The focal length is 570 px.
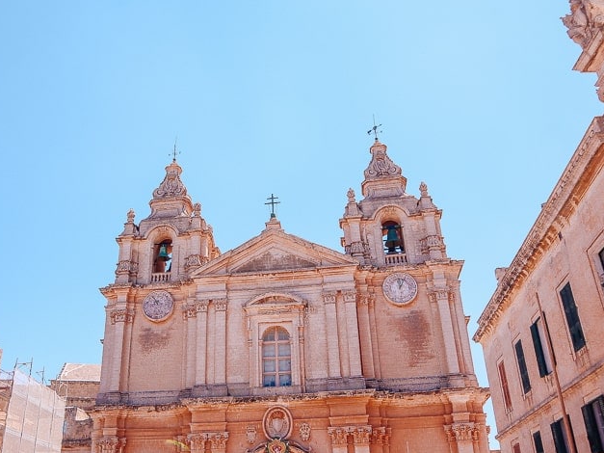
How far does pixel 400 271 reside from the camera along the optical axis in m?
27.7

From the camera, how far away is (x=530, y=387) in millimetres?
19845

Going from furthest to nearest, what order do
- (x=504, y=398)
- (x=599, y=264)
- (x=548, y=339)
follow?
(x=504, y=398) > (x=548, y=339) > (x=599, y=264)

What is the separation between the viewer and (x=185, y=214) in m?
31.4

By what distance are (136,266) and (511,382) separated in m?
18.4

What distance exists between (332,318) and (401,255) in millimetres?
4838

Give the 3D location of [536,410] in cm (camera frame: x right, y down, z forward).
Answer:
(739, 584, 1888)

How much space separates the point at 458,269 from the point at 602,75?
49.6 ft

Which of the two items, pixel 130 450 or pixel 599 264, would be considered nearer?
pixel 599 264

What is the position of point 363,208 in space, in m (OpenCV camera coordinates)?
(3.16, -0.92, 30.25)

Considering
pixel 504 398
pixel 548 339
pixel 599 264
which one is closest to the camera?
pixel 599 264

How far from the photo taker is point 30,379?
26294 mm

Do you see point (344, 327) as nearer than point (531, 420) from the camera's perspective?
No

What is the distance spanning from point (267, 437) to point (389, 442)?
5.17 meters

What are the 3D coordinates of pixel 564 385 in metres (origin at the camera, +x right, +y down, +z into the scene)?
(7.36, 4.47, 16.80)

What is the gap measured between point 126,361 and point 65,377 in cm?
2252

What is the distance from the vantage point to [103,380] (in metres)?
26.5

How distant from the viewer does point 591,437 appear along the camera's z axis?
15178mm

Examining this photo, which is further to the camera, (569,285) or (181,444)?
(181,444)

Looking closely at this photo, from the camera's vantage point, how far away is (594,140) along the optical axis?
544 inches

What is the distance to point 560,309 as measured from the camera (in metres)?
17.0

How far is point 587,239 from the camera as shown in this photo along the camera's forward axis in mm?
14982

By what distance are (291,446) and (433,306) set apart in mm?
9060
